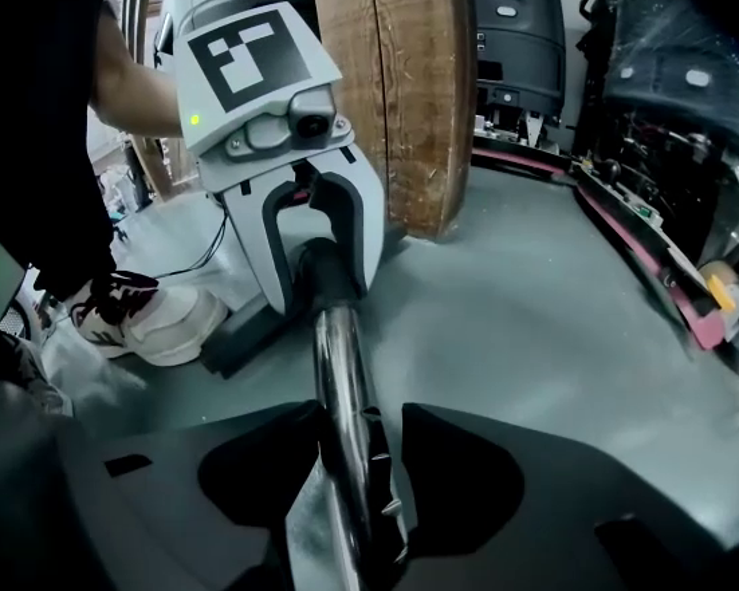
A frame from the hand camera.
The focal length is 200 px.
- farther of the floor nozzle at (231, 342) and the chrome tube at (346, 400): the floor nozzle
- true distance the chrome tube at (346, 400) to the floor nozzle at (231, 342): 11cm
- far object the point at (419, 121) vs the point at (240, 130): the point at (419, 121)
- the point at (459, 266) depth value: 24cm
- straight-line distance the point at (417, 201) to the point at (419, 121): 9cm
